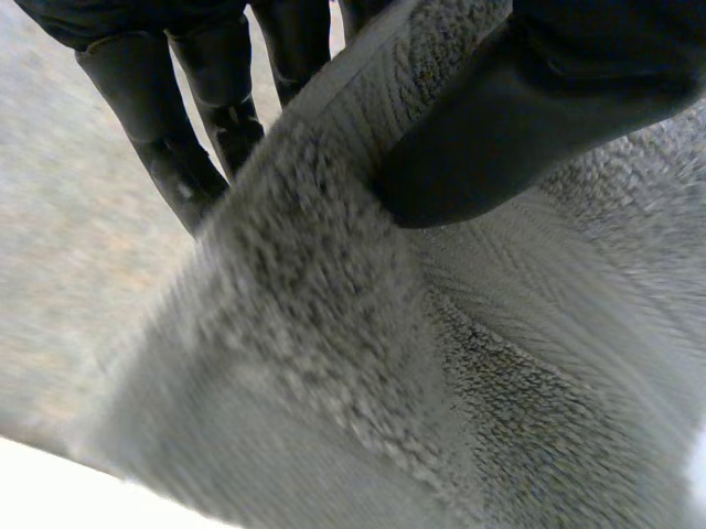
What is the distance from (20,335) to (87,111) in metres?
0.316

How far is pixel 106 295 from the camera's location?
2.028 feet

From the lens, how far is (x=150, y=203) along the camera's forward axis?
2.079 feet

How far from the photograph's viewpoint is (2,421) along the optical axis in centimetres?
57.5

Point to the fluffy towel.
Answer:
[330, 364]

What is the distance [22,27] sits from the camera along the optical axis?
545mm

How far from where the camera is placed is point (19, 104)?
0.552 metres

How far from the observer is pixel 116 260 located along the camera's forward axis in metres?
0.620

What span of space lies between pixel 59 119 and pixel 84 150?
0.154 ft

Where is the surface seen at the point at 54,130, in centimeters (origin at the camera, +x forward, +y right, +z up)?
(57.1, -39.9, 18.4)

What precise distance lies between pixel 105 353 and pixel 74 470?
0.158 meters

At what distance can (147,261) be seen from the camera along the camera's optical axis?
639mm

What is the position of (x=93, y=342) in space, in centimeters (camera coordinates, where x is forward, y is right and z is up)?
(61.5, -37.4, -10.6)

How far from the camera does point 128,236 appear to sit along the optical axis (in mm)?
625

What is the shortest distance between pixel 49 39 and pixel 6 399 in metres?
0.480
